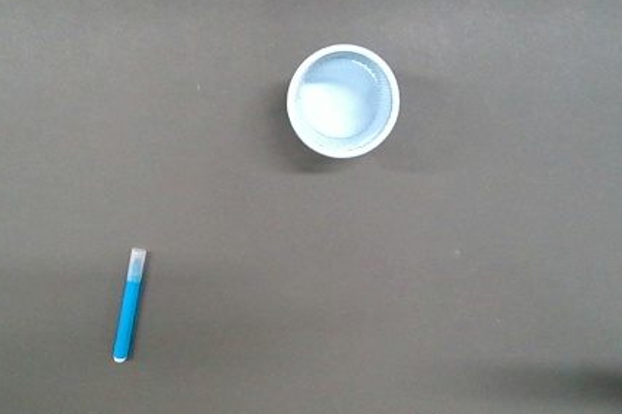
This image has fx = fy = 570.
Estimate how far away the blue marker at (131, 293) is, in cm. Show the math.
True size ≈ 13.3 cm
Edges: (119, 362), (139, 248)
Size in the image = √((139 − 119)² + (362 − 248)²) = 116 px
Distance = focal length × true size / size in the image = 570 × 13.3 / 116 = 65.4 cm
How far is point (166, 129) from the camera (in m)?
0.582
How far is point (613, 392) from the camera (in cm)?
59.4
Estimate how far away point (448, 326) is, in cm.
59.7
